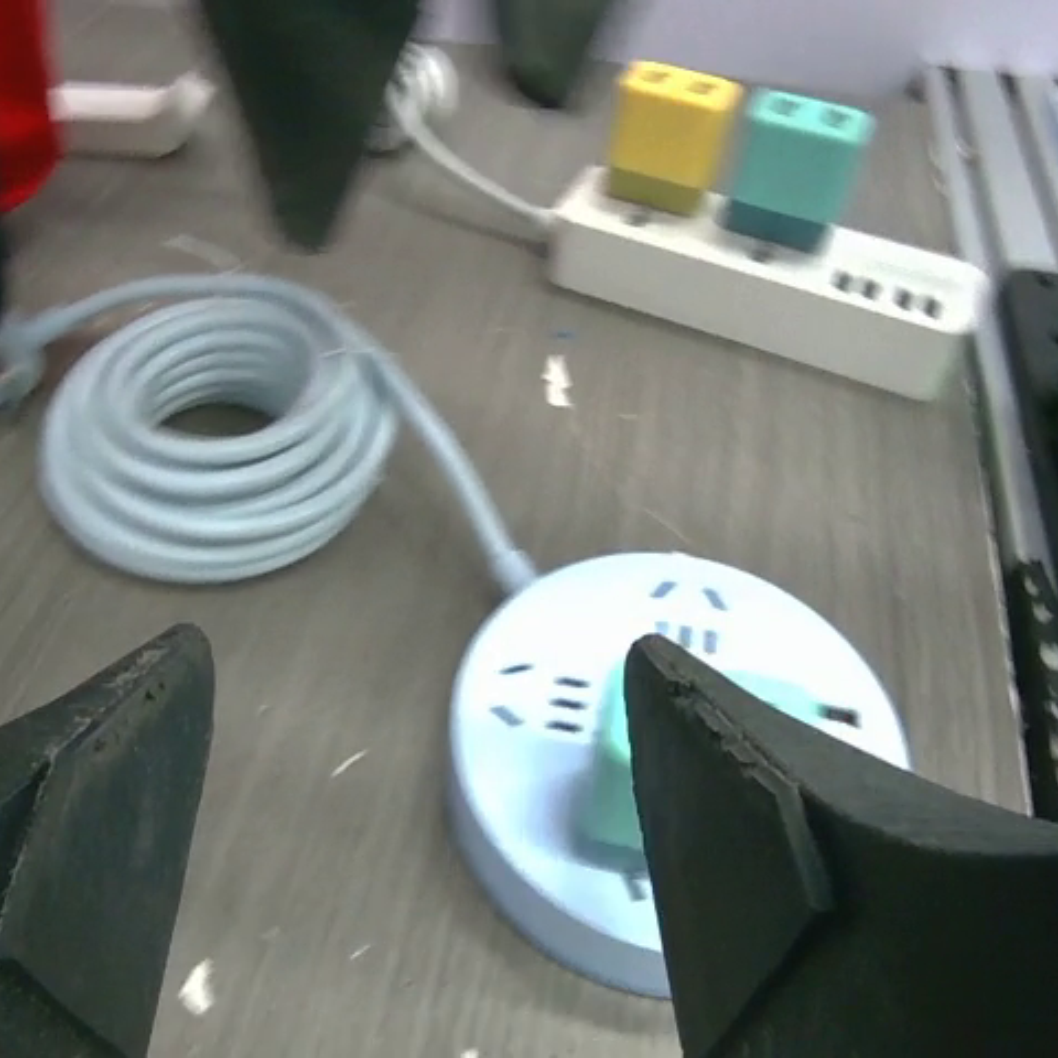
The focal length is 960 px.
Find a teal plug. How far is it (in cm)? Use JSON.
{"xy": [807, 133], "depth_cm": 32.7}
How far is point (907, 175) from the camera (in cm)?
45.8
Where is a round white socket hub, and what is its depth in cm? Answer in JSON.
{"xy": [560, 876], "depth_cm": 20.4}
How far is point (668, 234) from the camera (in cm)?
36.3
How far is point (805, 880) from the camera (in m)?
0.077
